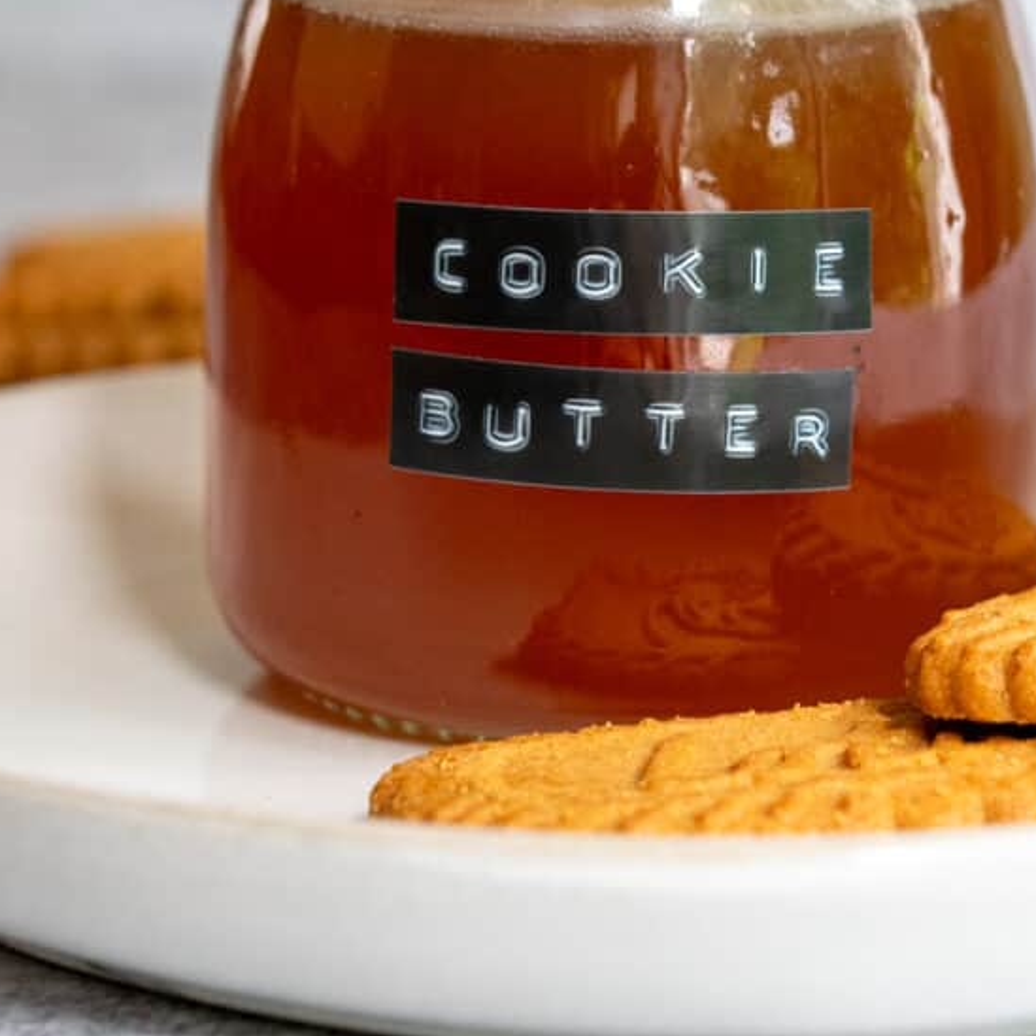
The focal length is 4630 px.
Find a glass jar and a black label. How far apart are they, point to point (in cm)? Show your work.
Glass jar: pixel (633, 233), depth ~ 35.1 cm
Black label: pixel (634, 268), depth ~ 35.1 cm
Offset across the image ~ 0.3 cm
Depth offset = 35.1 - 35.1 = 0.0 cm
Distance = sqrt(offset across the image**2 + depth offset**2) = sqrt(0.3**2 + 0.0**2) = 0.3 cm
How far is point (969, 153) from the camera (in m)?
0.368
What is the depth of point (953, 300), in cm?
36.5
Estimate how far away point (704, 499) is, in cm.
35.6
